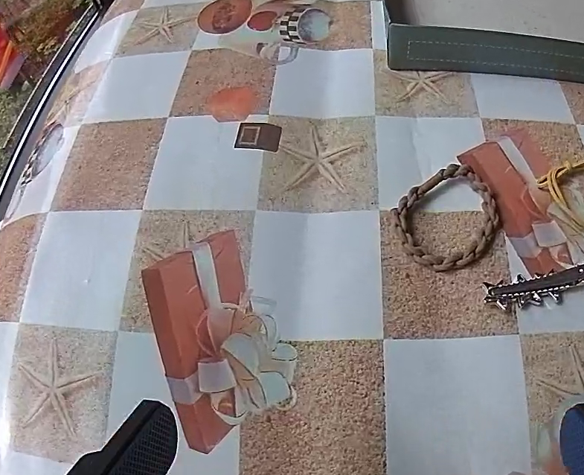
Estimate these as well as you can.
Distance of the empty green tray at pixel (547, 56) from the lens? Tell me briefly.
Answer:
Looking through the camera, the empty green tray at pixel (547, 56) is about 0.242 metres away.
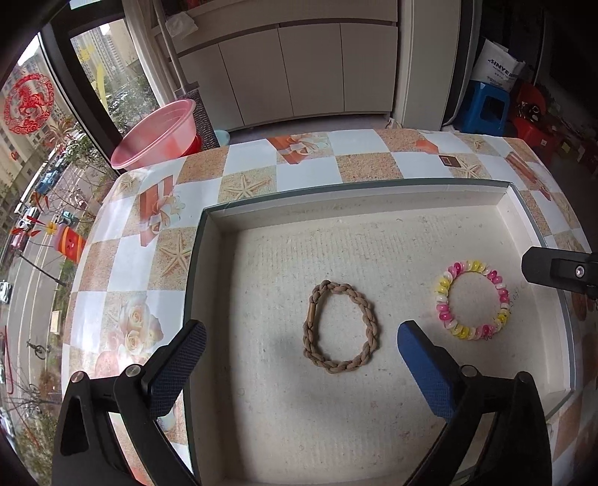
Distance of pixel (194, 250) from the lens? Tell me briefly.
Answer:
Looking through the camera, pixel (194, 250) is about 0.151 metres away.
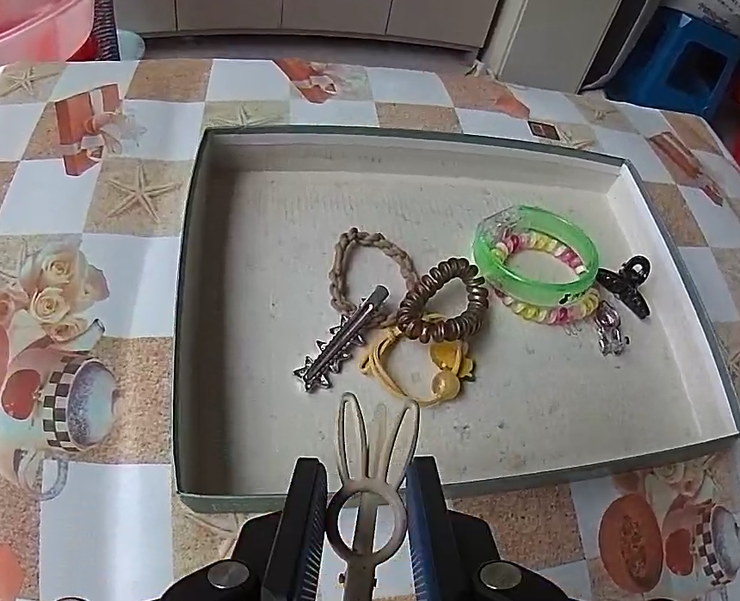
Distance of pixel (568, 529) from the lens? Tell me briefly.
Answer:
Looking through the camera, pixel (568, 529) is about 0.227 metres away.
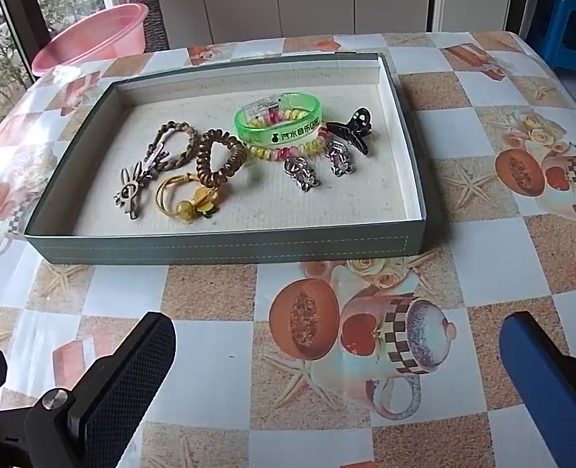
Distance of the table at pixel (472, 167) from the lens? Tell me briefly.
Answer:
Looking through the camera, the table at pixel (472, 167) is about 0.276 metres away.
